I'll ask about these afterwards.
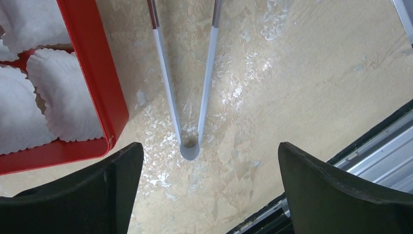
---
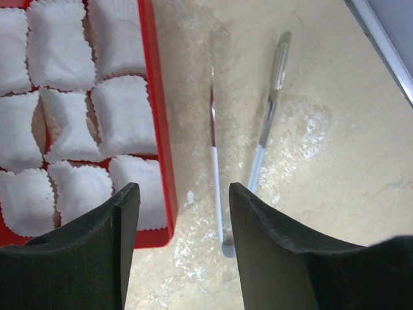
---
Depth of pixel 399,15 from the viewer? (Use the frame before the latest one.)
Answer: 238mm.
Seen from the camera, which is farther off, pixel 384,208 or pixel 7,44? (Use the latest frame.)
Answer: Pixel 384,208.
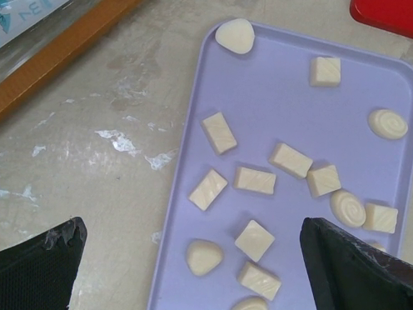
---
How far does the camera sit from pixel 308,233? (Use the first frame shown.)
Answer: 103mm.
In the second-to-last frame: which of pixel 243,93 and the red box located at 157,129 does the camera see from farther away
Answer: Pixel 243,93.
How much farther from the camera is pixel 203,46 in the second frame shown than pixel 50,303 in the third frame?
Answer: 176mm.
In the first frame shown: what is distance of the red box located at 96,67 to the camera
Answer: 187mm.
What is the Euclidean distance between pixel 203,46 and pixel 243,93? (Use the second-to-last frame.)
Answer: 65mm.
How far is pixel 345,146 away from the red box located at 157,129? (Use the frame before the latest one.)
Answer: 205mm.
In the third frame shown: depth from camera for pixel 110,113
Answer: 324mm.
